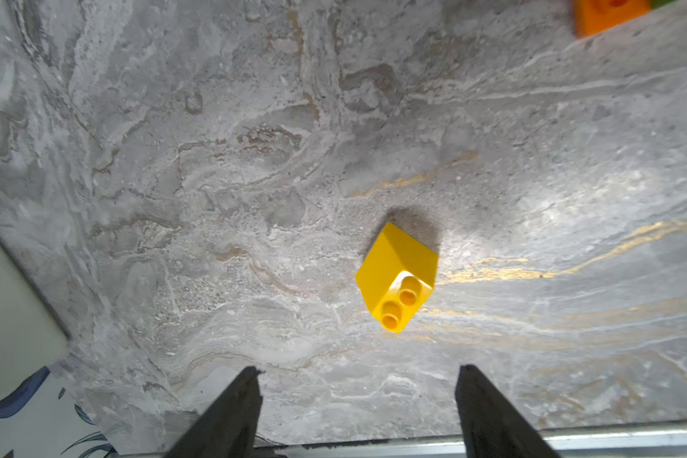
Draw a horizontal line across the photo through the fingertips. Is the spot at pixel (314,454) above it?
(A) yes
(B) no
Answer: B
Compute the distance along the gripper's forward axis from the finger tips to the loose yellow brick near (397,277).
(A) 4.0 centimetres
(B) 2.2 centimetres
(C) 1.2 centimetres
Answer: A
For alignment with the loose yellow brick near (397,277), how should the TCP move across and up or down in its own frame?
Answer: Right 1.5 centimetres, then up 1.0 centimetres
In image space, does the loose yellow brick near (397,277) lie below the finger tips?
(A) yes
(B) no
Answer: B
